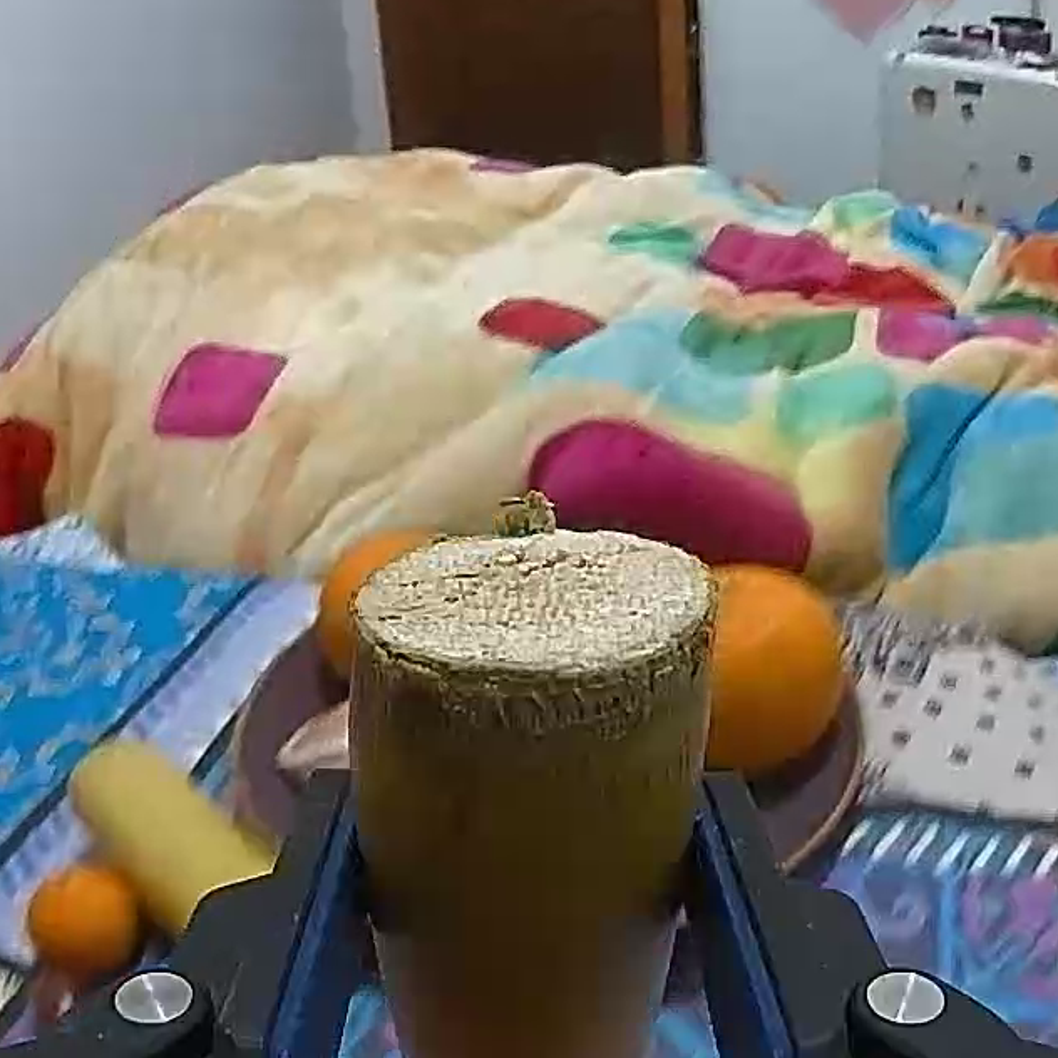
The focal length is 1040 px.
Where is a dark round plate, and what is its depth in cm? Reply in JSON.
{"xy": [801, 799], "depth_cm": 28.5}
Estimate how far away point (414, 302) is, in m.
0.776
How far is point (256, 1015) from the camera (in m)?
0.074
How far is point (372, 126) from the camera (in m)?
2.808
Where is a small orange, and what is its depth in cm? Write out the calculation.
Pixel: (782, 678)
Opposite edges: (775, 767), (784, 571)
Size in pixels = sqrt((784 - 775)^2 + (767 - 571)^2) = 196 px
Real size ≈ 5.7 cm
Depth = focal length * real size / size in pixels = 1040 * 5.7 / 196 = 30.2 cm
